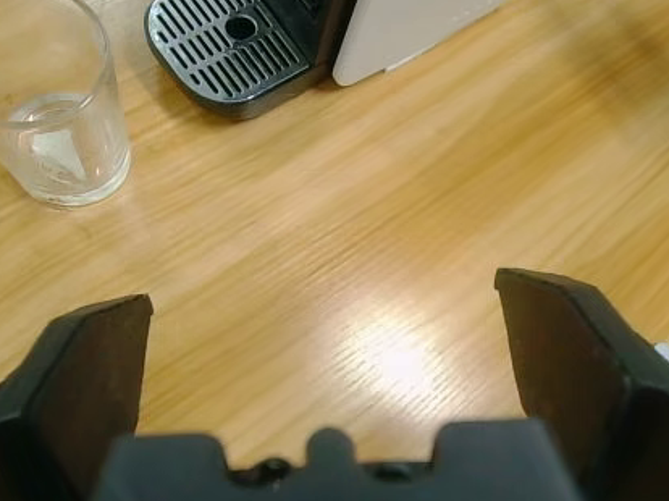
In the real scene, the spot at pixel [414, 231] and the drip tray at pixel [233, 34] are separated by 16 centimetres, point to point.
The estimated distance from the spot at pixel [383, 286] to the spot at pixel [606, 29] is 31 centimetres.
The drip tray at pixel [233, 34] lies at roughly 31 centimetres from the camera.
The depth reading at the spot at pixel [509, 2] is 42 centimetres.
